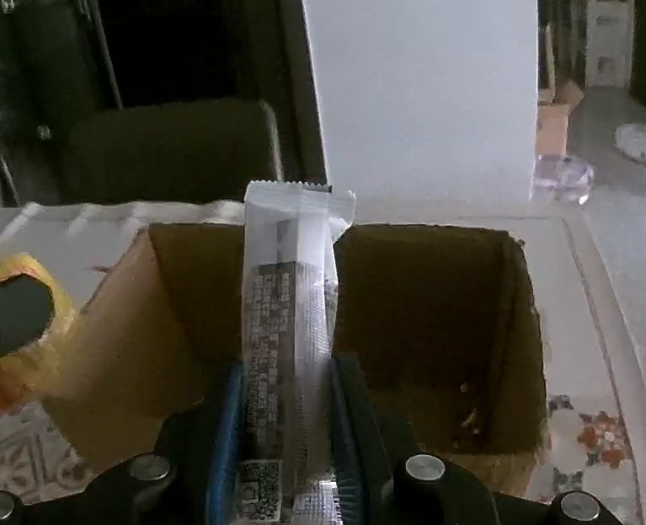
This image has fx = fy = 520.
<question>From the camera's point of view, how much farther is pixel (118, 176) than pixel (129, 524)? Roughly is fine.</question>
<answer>Approximately 676 millimeters</answer>
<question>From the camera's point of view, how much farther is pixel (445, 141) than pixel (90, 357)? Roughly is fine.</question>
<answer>Approximately 1086 millimeters</answer>
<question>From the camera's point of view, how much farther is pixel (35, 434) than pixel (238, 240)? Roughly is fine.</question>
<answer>Approximately 59 millimeters</answer>
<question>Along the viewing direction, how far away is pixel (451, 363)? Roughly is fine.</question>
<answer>Approximately 340 millimeters</answer>
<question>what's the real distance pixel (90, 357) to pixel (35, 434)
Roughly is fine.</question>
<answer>Approximately 183 millimeters</answer>
